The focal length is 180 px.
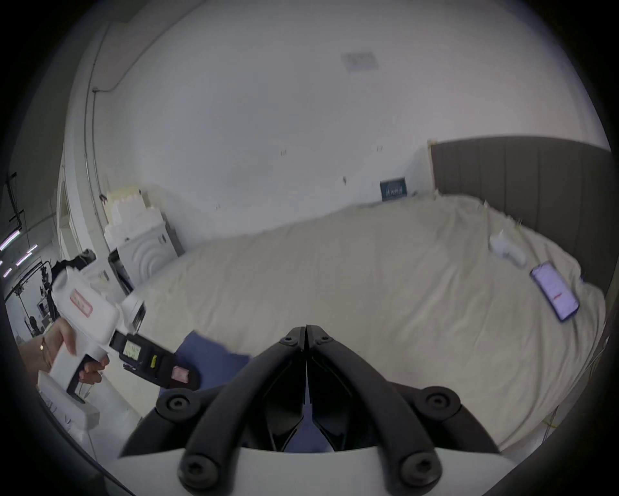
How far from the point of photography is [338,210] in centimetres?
119.6

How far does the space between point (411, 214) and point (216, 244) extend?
49.20 inches

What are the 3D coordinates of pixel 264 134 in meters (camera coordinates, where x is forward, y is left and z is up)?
(1.056, 0.304, 0.766)

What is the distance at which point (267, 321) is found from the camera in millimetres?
389

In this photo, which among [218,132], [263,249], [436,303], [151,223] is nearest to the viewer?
[436,303]

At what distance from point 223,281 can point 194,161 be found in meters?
1.169

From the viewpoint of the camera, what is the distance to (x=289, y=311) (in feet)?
1.322

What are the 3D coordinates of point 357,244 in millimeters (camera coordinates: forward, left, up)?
(593, -158, 12)

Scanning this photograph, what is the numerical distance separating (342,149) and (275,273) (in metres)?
0.894

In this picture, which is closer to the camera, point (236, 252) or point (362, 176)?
point (236, 252)

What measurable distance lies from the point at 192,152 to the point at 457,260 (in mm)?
1732

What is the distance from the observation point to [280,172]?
3.791 ft

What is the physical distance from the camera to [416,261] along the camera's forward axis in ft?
1.356

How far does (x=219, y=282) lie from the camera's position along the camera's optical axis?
0.631m

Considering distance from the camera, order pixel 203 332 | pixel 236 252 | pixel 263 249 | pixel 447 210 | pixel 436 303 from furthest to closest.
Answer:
pixel 236 252 → pixel 263 249 → pixel 447 210 → pixel 203 332 → pixel 436 303

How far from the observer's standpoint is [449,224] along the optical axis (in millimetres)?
494

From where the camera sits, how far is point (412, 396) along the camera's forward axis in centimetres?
4.8

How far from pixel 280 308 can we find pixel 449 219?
2.054 feet

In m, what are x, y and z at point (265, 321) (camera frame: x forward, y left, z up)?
(0.389, 0.102, -0.166)

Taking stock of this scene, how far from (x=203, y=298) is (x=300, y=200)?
0.881 metres

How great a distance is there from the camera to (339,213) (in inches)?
41.89

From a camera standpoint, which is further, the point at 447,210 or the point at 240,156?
the point at 240,156

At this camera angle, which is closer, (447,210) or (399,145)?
(447,210)
